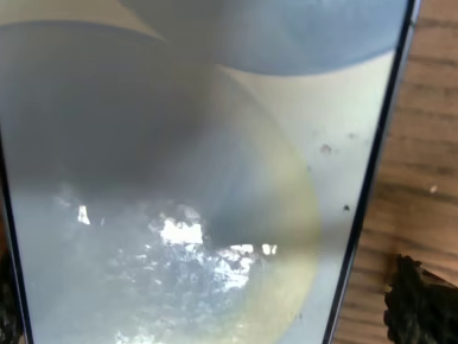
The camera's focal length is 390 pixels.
finger alignment to the phone at column 193, row 50: Left by 0.2 cm / up by 5.7 cm.
